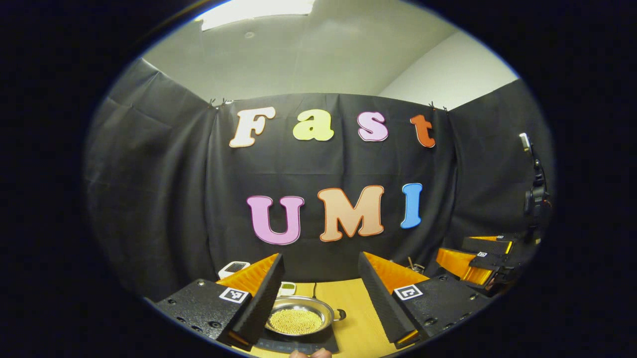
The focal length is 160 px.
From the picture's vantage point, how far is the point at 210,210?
2.473ft

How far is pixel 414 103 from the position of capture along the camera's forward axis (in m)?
0.863

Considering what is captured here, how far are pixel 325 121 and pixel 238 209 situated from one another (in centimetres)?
74.0

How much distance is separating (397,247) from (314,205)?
1.930ft

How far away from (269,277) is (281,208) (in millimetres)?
713

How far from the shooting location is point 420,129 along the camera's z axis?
0.832 metres

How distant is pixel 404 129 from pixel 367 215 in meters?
0.640

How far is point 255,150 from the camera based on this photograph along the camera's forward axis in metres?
0.825

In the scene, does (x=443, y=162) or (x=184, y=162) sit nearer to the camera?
(x=184, y=162)

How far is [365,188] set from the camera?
78.6cm

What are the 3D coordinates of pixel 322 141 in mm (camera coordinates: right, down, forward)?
(16, -252, 837)

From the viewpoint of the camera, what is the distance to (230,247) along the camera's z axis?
733 mm

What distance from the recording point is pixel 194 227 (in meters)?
0.650

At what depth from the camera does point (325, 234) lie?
29.76 inches

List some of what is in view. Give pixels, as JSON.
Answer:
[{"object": "yellow wooden tabletop", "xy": [358, 318]}, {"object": "dark induction cooktop", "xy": [298, 344]}, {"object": "pot", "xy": [298, 317]}]

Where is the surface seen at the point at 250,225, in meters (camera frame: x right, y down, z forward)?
(-0.368, 0.262, 0.763)
